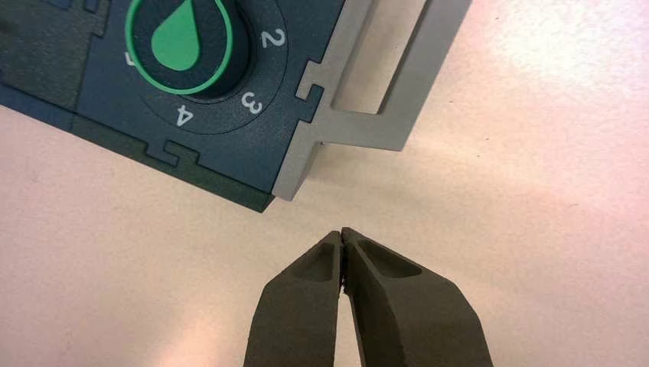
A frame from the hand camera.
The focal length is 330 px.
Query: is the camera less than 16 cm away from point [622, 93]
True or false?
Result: False
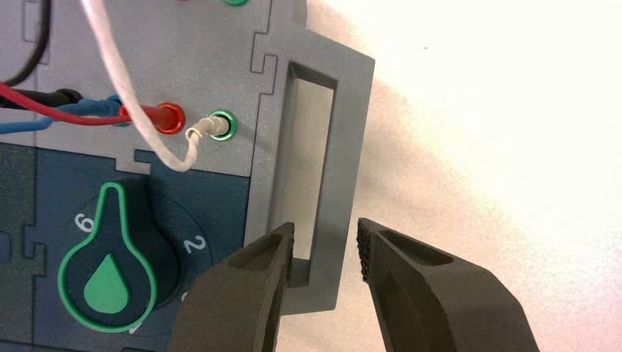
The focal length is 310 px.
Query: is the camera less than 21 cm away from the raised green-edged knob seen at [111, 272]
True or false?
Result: True
